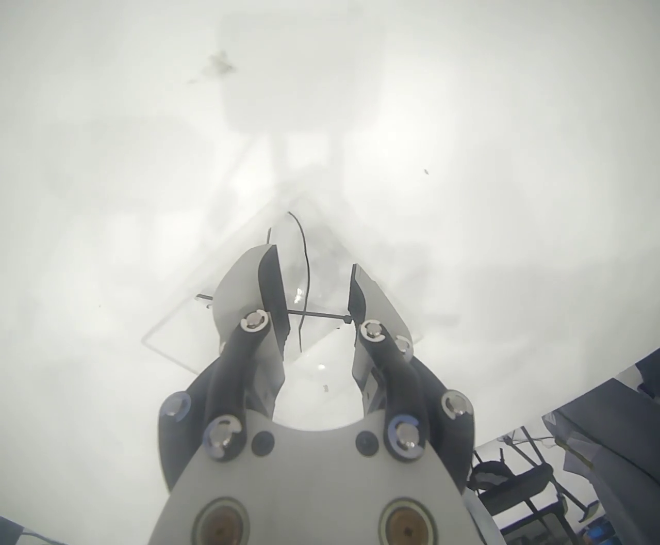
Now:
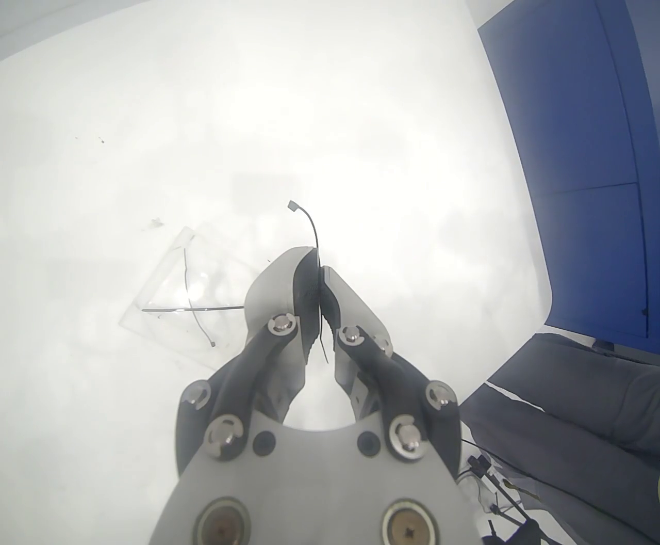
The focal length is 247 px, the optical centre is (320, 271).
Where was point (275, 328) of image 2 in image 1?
moved
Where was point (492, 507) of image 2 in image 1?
[505, 437]
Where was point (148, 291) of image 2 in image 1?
[209, 211]
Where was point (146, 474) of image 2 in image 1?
hidden
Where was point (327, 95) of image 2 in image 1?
out of view
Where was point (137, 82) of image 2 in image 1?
out of view
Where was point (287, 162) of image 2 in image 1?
out of view
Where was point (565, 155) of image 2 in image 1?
out of view
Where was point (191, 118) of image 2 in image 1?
out of view
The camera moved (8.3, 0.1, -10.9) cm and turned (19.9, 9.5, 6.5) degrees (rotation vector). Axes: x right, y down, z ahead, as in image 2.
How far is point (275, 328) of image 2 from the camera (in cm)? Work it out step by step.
Same point in image 1: it moved, so can't triangulate
Depth by eye ≈ 9.2 cm
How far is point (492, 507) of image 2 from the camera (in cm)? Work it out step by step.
Same point in image 1: (505, 437)
Lens distortion: too large to triangulate
Depth by eye ≈ 153.7 cm
